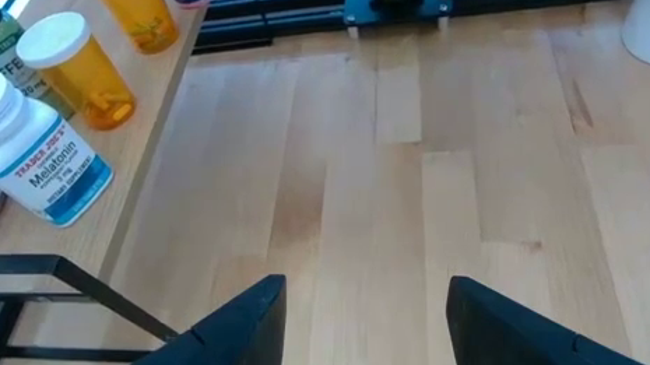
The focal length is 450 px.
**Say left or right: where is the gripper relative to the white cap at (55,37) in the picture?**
Right

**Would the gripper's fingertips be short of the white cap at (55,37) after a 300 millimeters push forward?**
No

